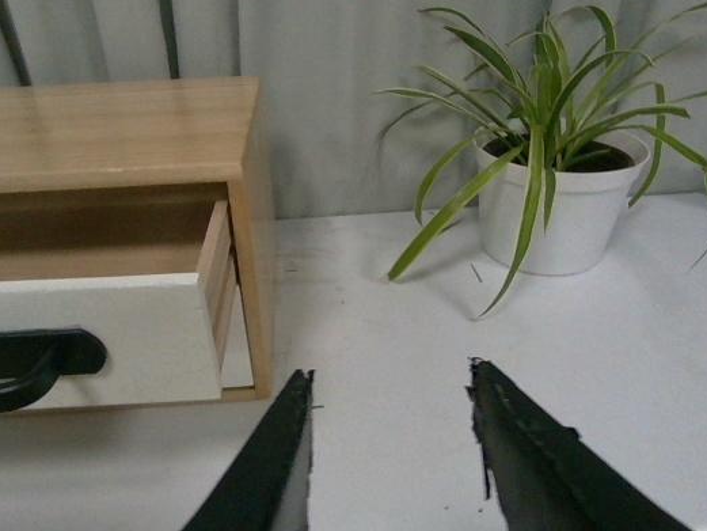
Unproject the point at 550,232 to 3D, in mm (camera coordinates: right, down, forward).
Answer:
(198, -33, 556)

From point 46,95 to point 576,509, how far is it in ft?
1.891

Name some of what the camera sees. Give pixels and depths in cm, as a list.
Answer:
- drawer [149,333]: 25.4 cm
- handle [0,364]: 25.2 cm

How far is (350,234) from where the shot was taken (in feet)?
2.226

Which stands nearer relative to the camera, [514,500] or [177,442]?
[514,500]

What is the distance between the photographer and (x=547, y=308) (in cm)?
54.8

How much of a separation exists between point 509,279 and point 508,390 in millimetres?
441

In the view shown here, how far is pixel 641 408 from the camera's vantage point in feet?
1.445

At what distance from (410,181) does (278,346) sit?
29.9 centimetres

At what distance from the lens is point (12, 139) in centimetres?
39.1

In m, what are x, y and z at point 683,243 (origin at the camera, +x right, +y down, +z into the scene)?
(0.384, -0.026, 0.645)

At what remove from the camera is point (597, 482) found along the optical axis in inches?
2.78

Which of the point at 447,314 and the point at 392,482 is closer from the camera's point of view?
the point at 392,482

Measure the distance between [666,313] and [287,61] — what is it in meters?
0.468

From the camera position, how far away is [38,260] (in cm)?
39.4

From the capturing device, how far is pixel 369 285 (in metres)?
0.585

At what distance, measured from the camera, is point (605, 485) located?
7.0cm

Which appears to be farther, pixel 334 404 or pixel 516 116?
pixel 516 116
